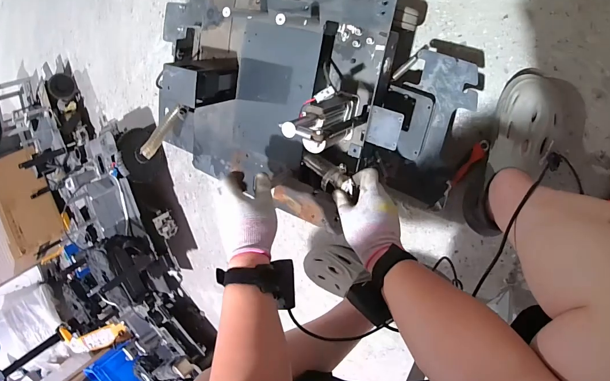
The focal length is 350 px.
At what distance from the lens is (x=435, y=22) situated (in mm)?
558

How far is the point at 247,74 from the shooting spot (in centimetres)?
60.0

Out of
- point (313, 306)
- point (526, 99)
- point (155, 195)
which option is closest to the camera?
point (526, 99)

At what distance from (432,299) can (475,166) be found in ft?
1.146

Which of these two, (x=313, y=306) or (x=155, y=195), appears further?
(x=155, y=195)

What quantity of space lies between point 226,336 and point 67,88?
4.633 ft

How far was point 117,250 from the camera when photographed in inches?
34.46

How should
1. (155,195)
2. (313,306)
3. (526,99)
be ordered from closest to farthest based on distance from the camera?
(526,99), (313,306), (155,195)

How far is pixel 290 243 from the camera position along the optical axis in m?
0.918

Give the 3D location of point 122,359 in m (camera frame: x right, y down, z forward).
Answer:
(-0.835, 0.760, 1.302)

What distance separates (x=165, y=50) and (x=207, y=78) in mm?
494

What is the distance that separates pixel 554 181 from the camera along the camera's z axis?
555 millimetres

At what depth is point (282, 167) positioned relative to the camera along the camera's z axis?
627 millimetres

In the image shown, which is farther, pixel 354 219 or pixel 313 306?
pixel 313 306

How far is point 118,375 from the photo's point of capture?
4.359 feet

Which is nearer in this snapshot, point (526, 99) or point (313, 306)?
point (526, 99)

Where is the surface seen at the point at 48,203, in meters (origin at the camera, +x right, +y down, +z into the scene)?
(-1.412, 0.088, 1.559)

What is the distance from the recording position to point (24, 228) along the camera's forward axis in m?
1.466

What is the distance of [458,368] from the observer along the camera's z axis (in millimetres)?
281

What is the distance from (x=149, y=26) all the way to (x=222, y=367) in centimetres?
96.9

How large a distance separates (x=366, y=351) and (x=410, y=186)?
56.6cm

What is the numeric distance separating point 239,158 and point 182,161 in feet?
1.427

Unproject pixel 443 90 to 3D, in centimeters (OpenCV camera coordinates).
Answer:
(22.0, -16.0, 51.8)
